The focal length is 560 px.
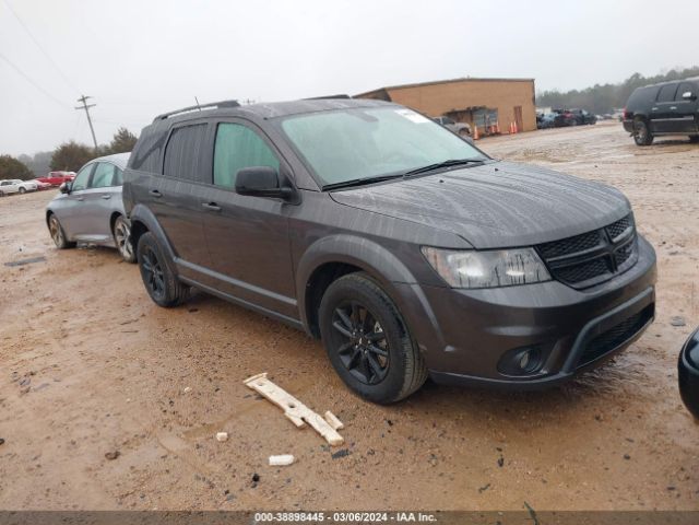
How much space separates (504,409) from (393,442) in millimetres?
698

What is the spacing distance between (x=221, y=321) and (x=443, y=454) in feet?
9.51

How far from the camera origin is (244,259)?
408 centimetres

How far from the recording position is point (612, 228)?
3.00 meters

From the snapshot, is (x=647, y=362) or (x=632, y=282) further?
(x=647, y=362)

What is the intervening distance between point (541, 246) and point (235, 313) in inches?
134

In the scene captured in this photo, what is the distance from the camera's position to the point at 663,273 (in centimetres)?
510

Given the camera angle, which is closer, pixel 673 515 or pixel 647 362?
pixel 673 515

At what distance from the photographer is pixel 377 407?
336 cm

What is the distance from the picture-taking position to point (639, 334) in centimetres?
312

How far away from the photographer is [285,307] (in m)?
3.81

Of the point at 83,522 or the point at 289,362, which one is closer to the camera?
the point at 83,522

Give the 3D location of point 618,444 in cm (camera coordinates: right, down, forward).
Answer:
(135, 91, 281)

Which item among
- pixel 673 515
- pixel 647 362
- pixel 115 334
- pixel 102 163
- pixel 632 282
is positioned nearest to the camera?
pixel 673 515

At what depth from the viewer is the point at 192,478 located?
2885 millimetres

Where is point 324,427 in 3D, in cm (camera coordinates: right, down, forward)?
(-14, 93, 319)

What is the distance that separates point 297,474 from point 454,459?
0.80 m

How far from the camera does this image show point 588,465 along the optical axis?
2.69 metres

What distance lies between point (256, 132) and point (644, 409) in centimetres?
296

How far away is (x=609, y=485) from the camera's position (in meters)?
2.54

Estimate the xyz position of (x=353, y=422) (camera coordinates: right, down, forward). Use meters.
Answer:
(0.02, 0.92, 3.23)

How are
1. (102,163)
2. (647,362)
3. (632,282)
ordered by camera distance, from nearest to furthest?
(632,282) < (647,362) < (102,163)

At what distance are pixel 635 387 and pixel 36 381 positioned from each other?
13.8 ft
